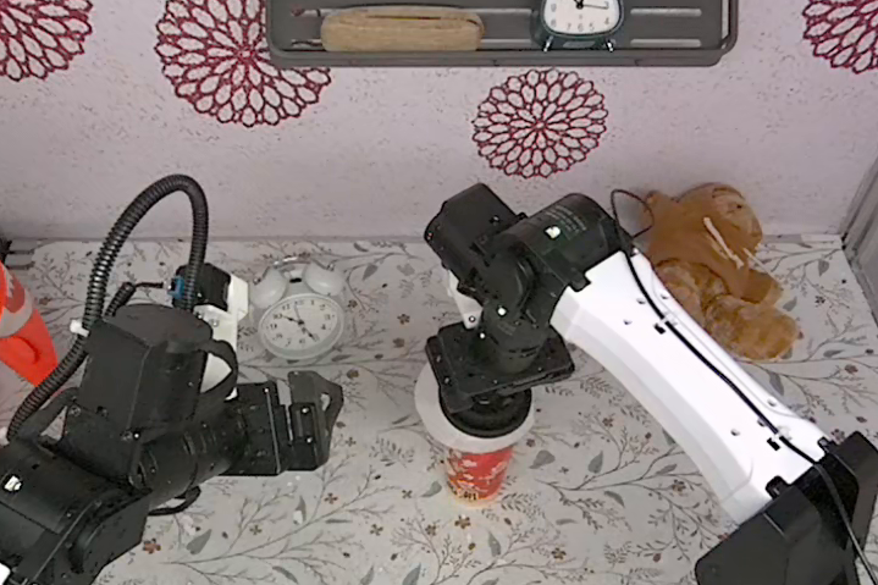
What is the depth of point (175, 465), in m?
0.553
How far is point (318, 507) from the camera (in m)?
0.987
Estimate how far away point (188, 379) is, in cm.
52.3
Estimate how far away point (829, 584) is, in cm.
57.7
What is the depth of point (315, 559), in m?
0.948
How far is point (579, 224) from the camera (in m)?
0.612
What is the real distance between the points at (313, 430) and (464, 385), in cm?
18.0
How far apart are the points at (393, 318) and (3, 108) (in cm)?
54.5
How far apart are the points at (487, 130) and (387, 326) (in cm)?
28.1
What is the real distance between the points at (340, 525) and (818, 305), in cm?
68.5
